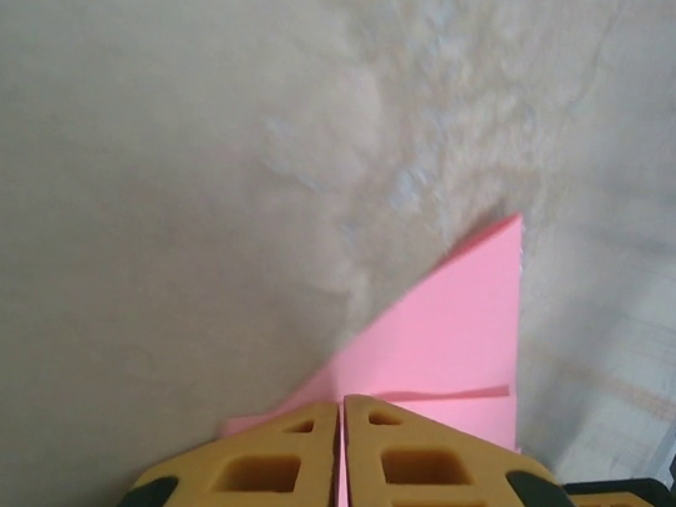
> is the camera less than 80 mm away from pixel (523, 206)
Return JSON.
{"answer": false}
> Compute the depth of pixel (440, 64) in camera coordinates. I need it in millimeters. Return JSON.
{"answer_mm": 89}
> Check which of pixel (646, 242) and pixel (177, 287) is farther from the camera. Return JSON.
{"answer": "pixel (646, 242)"}
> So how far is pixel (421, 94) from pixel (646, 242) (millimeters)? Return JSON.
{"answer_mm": 216}
